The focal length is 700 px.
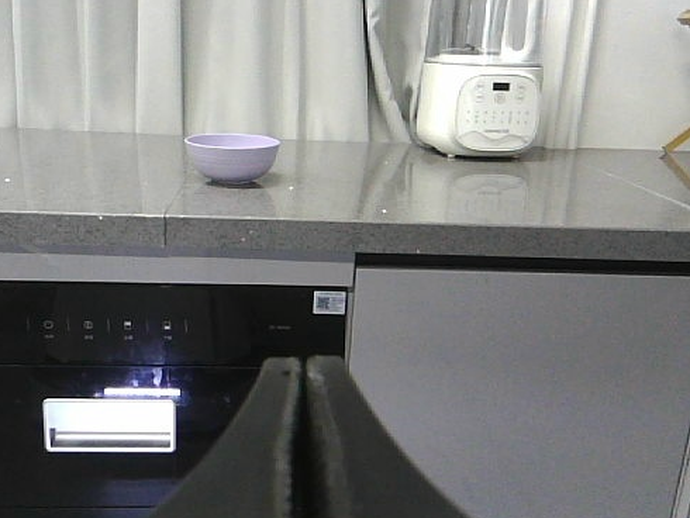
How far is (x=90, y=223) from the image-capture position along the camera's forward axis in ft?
2.59

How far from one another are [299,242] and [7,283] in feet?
1.15

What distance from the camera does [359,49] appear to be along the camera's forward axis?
1.38 meters

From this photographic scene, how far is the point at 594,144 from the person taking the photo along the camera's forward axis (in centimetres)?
148.7

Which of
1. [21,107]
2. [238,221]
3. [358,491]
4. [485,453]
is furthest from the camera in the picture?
[21,107]

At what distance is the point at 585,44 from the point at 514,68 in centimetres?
26.8

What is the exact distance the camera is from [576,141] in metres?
1.47

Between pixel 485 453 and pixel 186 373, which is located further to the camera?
pixel 485 453

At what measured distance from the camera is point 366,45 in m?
1.40

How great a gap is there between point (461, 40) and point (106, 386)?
2.877 feet

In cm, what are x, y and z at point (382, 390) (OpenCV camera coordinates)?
(4.7, 16.8, 91.1)

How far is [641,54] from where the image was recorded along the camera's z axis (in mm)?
1437

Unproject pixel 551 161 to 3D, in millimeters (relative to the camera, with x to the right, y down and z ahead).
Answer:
(377, -181, 1313)

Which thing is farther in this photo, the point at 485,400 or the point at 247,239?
the point at 485,400

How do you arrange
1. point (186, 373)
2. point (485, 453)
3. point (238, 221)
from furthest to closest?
point (485, 453) > point (186, 373) > point (238, 221)

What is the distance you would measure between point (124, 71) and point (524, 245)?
896 millimetres

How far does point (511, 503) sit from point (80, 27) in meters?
1.12

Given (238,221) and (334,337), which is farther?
(334,337)

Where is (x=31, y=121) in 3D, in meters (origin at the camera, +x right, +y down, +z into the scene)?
(-0.622, -0.273, 1.363)

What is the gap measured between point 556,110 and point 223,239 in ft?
2.95

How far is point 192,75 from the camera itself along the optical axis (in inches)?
54.20

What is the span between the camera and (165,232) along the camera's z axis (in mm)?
802

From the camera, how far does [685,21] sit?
4.505ft
